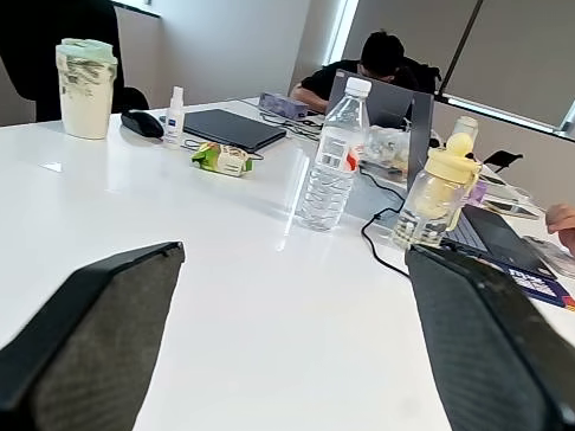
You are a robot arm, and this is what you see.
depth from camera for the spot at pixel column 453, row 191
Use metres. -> 0.592 metres.
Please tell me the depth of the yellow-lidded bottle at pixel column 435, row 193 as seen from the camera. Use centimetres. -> 60.5 centimetres, roughly.
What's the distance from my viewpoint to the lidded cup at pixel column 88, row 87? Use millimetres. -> About 697 millimetres.
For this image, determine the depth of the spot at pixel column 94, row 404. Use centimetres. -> It's about 6.2 centimetres away.
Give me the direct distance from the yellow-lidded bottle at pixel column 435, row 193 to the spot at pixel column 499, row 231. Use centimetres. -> Roughly 36.6 centimetres.
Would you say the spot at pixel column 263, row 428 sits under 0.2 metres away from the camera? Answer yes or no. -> no
